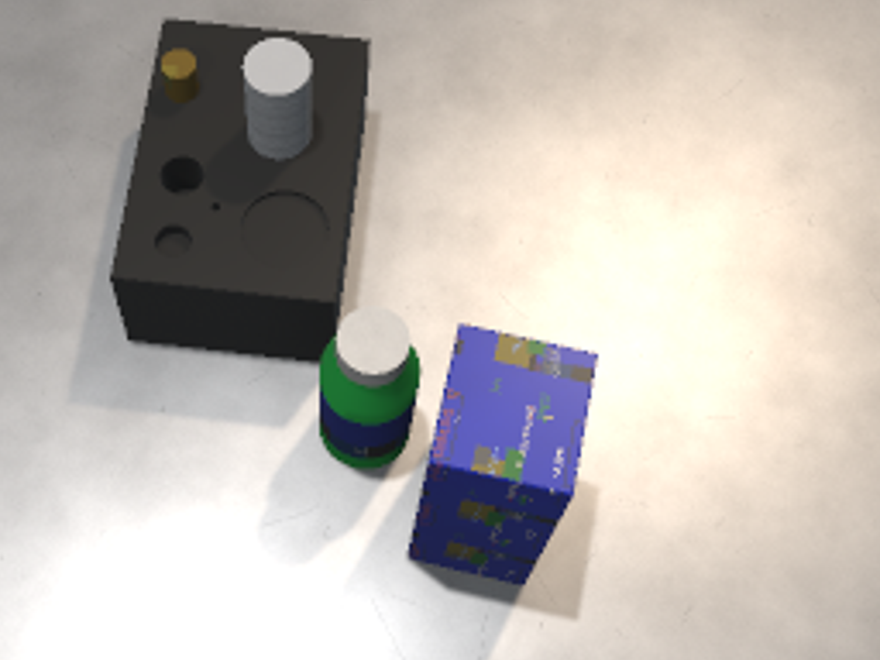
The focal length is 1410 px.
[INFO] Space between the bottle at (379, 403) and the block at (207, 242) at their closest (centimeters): 1.3
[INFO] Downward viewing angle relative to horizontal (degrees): 65
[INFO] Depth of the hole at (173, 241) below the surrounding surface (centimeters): 0.8
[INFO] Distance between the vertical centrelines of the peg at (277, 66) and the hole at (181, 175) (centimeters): 4.9
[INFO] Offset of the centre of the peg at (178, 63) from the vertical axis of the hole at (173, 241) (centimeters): 8.0
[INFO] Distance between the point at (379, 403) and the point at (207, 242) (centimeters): 10.9
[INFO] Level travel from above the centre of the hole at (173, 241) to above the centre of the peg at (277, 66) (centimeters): 7.3
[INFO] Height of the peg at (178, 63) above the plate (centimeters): 2.0
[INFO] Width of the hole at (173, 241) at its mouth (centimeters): 1.6
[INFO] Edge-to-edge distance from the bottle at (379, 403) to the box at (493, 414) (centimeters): 1.1
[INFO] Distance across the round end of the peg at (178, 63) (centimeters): 1.6
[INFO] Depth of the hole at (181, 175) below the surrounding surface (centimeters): 2.9
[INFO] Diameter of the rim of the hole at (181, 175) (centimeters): 2.0
